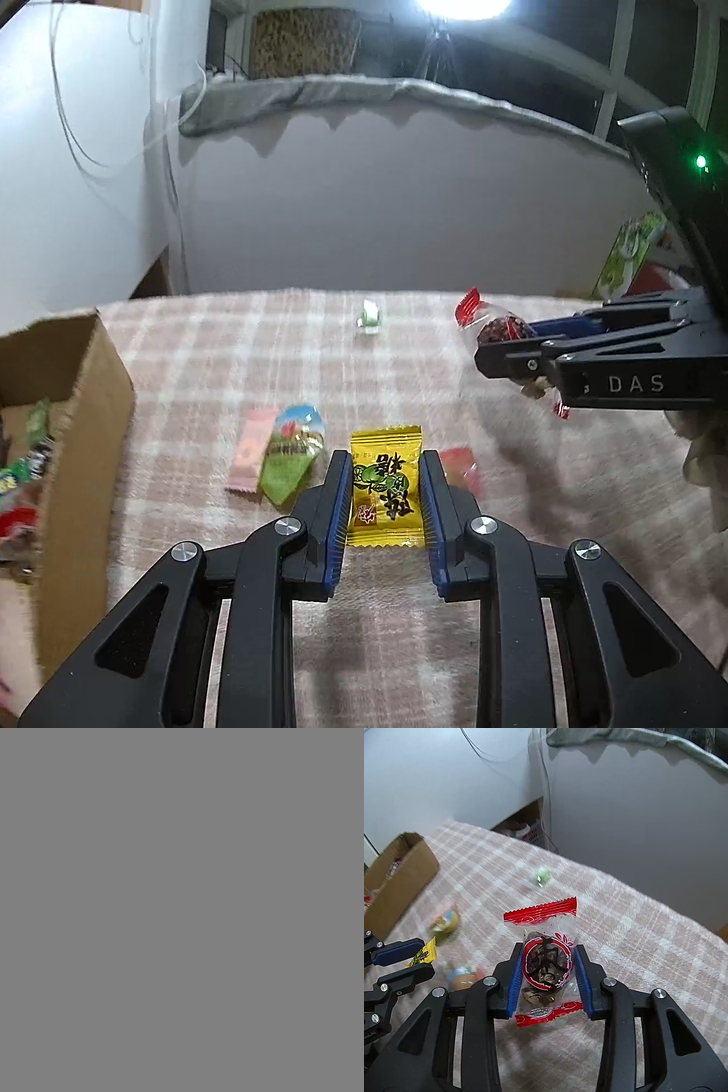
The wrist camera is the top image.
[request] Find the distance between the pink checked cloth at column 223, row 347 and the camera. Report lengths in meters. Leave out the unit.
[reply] 0.230
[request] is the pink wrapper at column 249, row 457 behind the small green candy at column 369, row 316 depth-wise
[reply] No
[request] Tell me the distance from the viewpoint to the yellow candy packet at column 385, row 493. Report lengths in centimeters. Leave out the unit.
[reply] 11.3
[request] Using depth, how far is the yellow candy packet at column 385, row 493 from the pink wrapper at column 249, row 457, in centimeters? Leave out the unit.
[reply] 8.4
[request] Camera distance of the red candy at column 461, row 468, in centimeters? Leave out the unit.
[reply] 16.6
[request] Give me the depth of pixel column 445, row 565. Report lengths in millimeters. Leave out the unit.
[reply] 68
